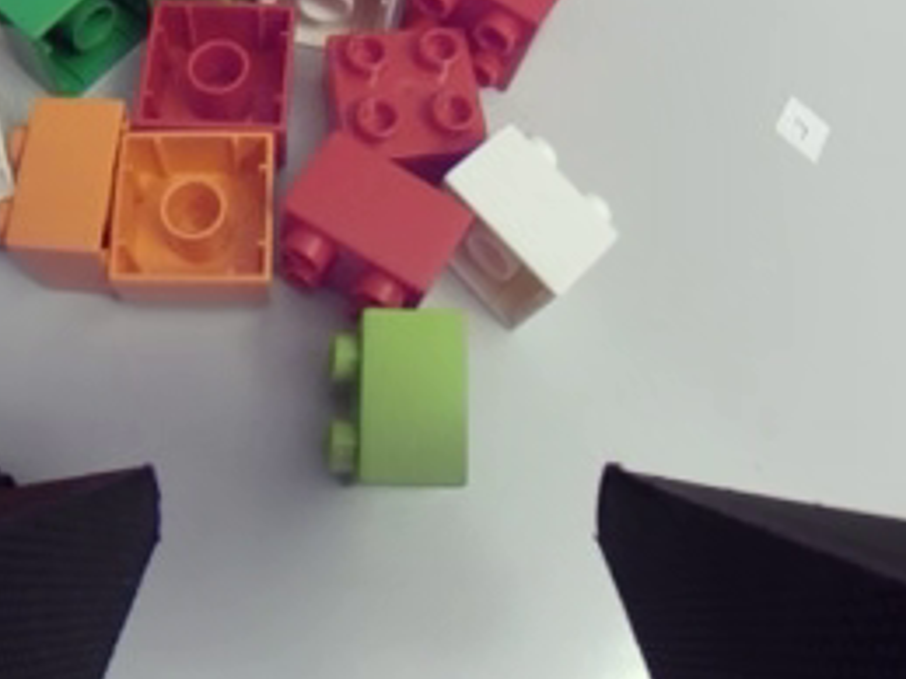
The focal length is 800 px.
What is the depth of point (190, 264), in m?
0.160
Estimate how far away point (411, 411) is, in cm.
13.7
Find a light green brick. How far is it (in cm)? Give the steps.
Position in the image: (400, 362)
Edges: (398, 313), (398, 484)
Span in the image = 484 − 313 = 171 px
True span ≈ 3.0 cm
Distance = focal length × true span / span in the image = 800 × 3.0 / 171 = 14.0 cm
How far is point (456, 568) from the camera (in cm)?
16.1
